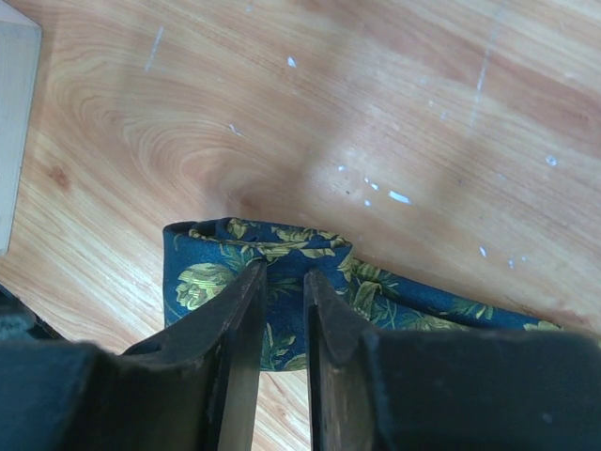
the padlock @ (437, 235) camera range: Not visible
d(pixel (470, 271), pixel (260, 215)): 9 cm
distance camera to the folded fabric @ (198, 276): 15 cm
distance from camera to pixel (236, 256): 15 cm
